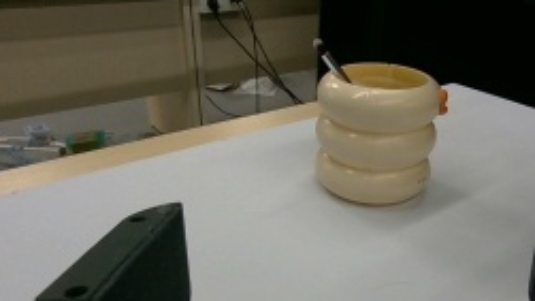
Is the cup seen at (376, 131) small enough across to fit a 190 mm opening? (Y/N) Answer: Y
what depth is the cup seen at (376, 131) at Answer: 357 mm
